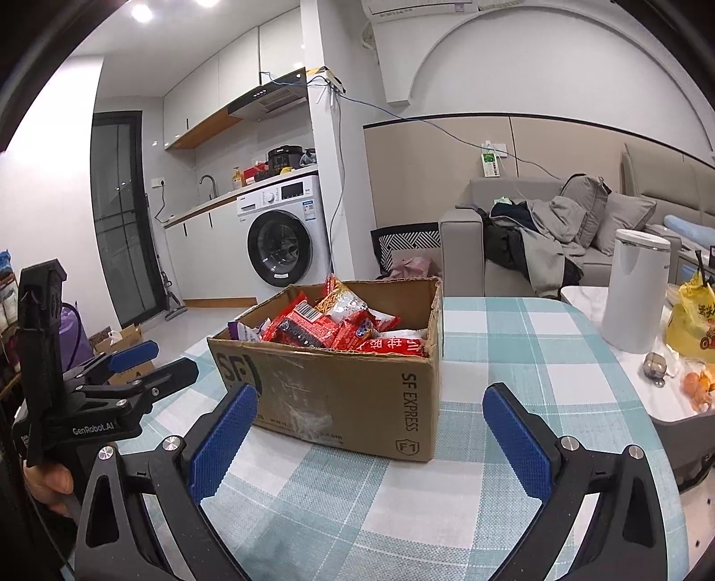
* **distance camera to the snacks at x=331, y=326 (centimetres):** 27.4
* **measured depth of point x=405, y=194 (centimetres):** 213.9
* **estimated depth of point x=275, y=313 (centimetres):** 34.5
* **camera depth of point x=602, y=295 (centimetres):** 65.3
